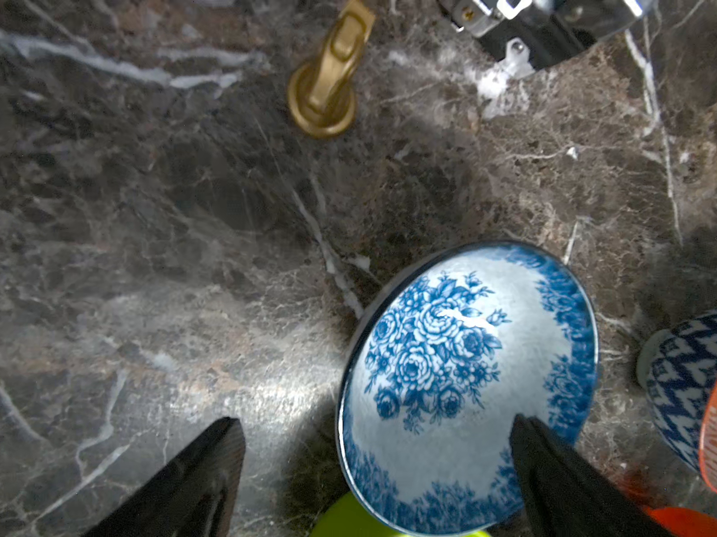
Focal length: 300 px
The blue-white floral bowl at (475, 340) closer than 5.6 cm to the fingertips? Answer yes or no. No.
